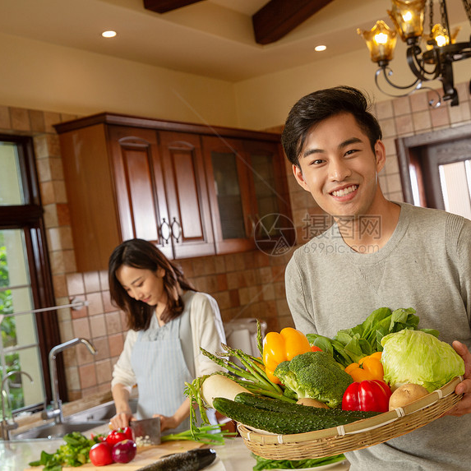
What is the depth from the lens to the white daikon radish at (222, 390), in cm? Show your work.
Edge pixels: (201, 391), (248, 391)
Real span across the view ≈ 8.9 cm
Span in pixels = 248 − 201 = 47 px
Focal length ≈ 630 px
Depth = focal length × real span / span in pixels = 630 × 8.9 / 47 = 119.3 cm
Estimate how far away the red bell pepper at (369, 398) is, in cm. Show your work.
Edge pixels: (343, 394), (390, 396)
Real span across the view ≈ 7.5 cm
Span in pixels = √((390 − 343)² + (396 − 394)²) = 47 px
Depth = focal length × real span / span in pixels = 630 × 7.5 / 47 = 100.5 cm
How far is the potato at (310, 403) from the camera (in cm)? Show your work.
Edge pixels: (296, 402), (329, 407)
Real span across the view ≈ 5.5 cm
Span in pixels = √((329 − 296)² + (407 − 402)²) = 33 px
Depth = focal length × real span / span in pixels = 630 × 5.5 / 33 = 105.0 cm
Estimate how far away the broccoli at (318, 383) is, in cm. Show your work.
Edge pixels: (293, 357), (340, 404)
Real span across the view ≈ 11.3 cm
Span in pixels = √((340 − 293)² + (404 − 357)²) = 66 px
Depth = focal length × real span / span in pixels = 630 × 11.3 / 66 = 107.9 cm
